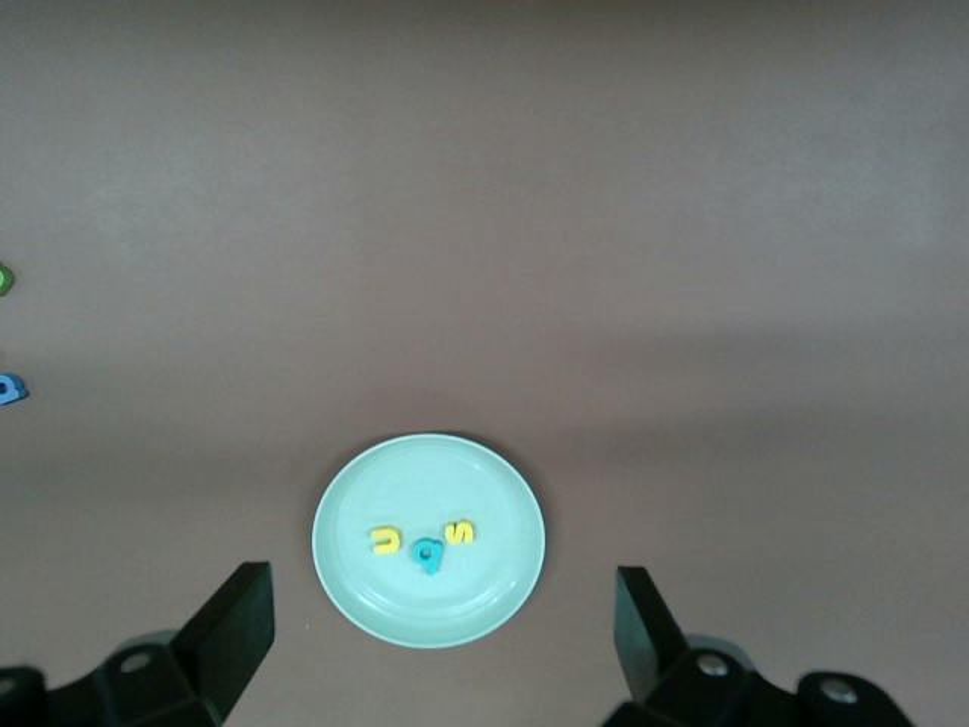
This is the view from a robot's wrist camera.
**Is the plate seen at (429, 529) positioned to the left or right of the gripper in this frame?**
Left

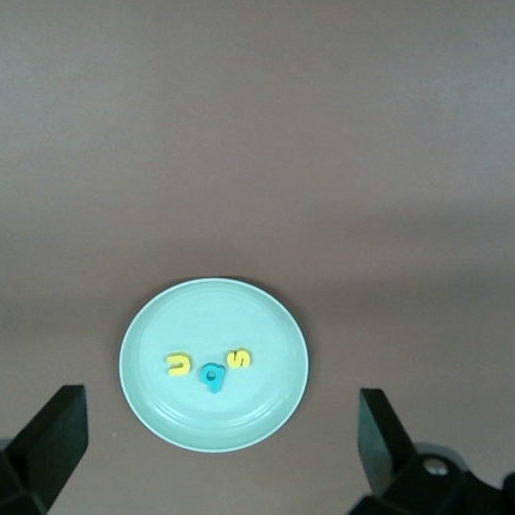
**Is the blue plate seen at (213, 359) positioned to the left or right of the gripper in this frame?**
Left

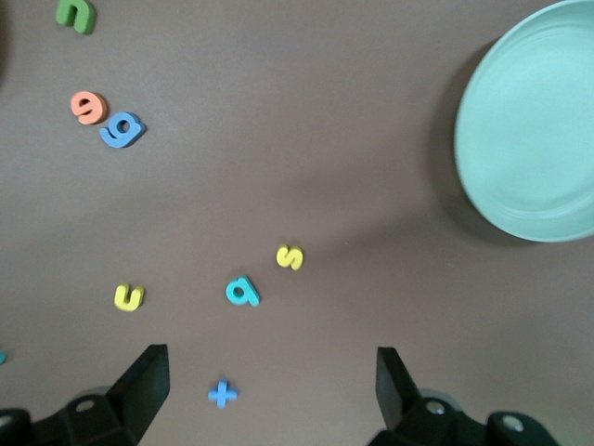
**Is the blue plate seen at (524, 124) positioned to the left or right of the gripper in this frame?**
Right

